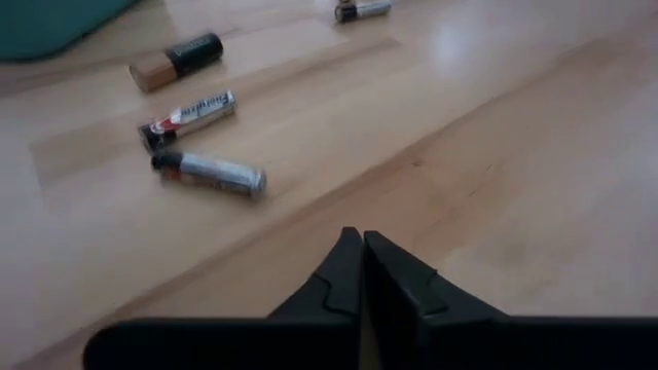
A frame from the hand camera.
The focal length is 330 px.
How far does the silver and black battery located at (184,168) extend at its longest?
4.3 centimetres
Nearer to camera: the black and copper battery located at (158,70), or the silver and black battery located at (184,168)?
The silver and black battery
